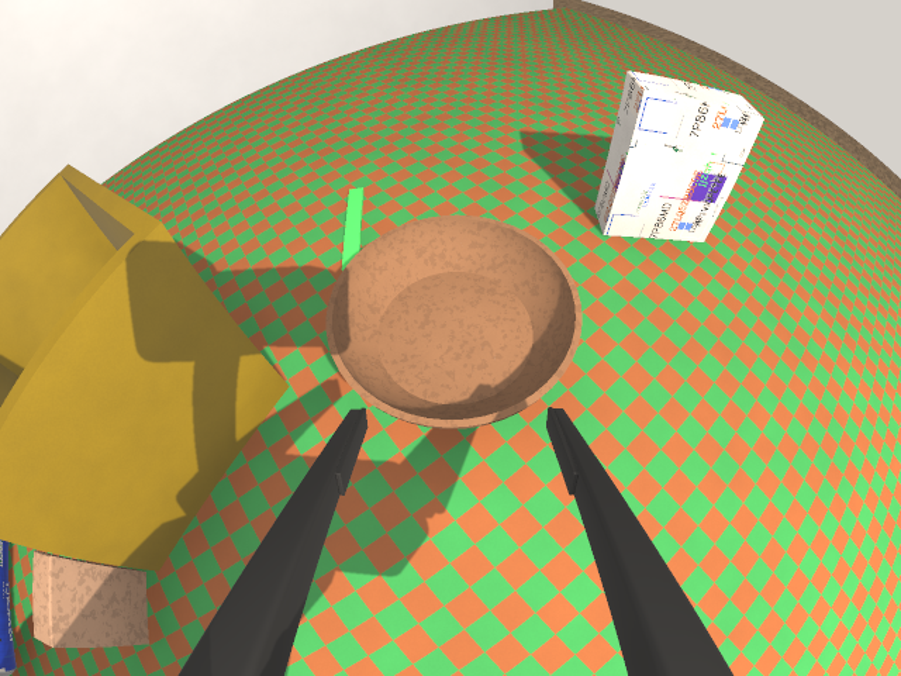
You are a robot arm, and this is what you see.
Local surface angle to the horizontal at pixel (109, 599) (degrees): 90
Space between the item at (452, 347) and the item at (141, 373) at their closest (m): 0.03
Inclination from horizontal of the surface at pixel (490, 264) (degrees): 46
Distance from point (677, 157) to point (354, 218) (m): 0.21
